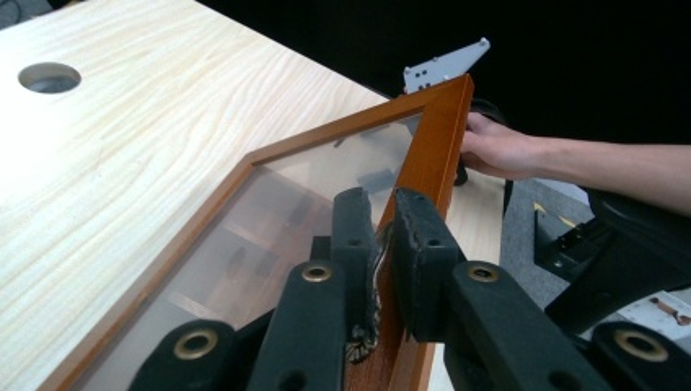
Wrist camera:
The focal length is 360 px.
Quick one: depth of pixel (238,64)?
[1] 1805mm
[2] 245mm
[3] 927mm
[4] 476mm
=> [4]
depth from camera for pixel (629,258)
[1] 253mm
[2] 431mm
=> [2]
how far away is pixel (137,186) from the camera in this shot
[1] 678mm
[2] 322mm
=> [2]
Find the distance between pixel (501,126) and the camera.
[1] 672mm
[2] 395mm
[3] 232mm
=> [2]
